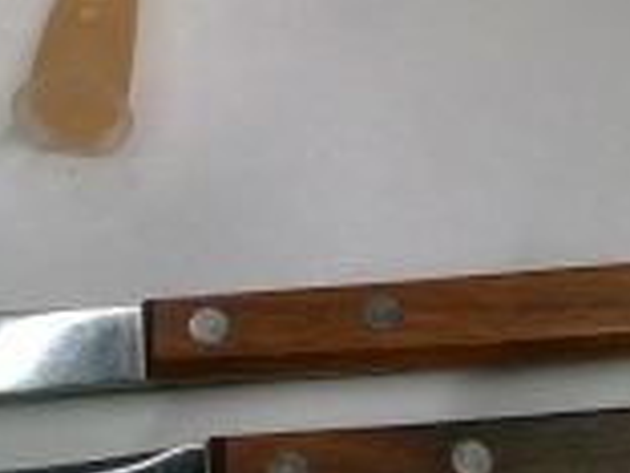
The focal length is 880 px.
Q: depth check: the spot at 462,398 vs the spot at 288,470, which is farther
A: The spot at 462,398
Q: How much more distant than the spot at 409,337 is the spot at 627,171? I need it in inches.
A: ~1.7 inches
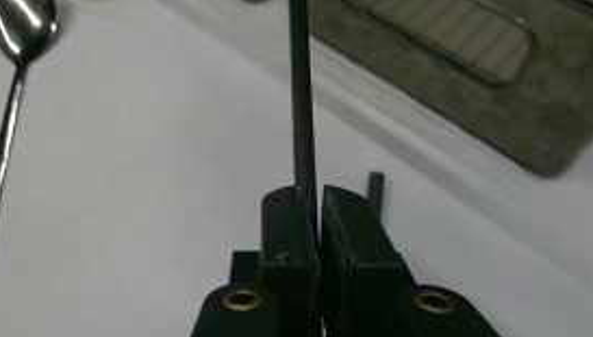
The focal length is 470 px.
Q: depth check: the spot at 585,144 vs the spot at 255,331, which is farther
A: The spot at 585,144
